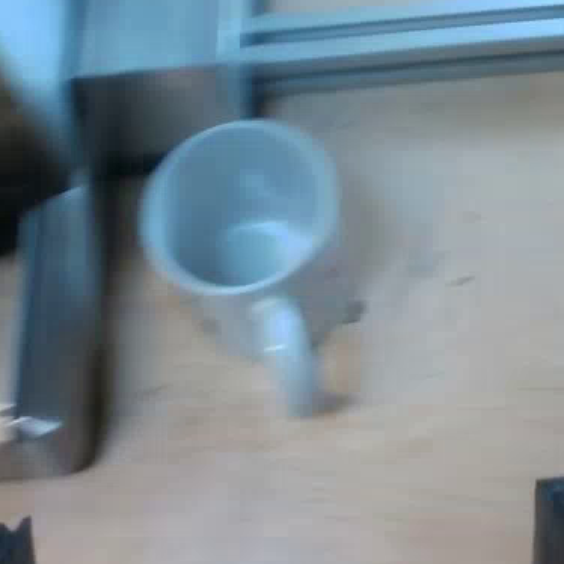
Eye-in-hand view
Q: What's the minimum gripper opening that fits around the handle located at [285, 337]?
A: 1.9 centimeters
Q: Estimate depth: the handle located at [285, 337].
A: 38.6 centimeters
